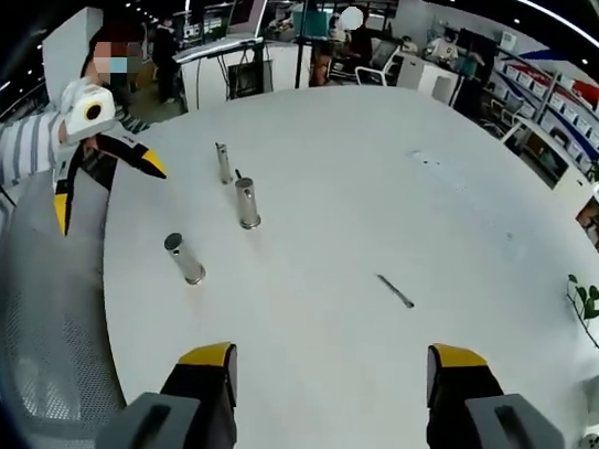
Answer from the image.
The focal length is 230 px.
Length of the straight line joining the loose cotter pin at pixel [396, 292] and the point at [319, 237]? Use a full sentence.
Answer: The Euclidean distance from the loose cotter pin at pixel [396, 292] to the point at [319, 237] measures 11.1 cm.
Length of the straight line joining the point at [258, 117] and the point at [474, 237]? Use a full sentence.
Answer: The Euclidean distance from the point at [258, 117] to the point at [474, 237] measures 50.5 cm.
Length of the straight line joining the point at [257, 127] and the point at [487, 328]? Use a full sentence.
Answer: The Euclidean distance from the point at [257, 127] to the point at [487, 328] measures 53.8 cm.
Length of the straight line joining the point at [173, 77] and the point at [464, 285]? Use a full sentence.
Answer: The Euclidean distance from the point at [173, 77] to the point at [464, 285] measures 419.4 cm.
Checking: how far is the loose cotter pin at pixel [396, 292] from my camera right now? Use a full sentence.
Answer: The loose cotter pin at pixel [396, 292] lies at roughly 23.3 cm from the camera.
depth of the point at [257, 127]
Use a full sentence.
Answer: The estimated depth of the point at [257, 127] from the camera is 47.1 cm.
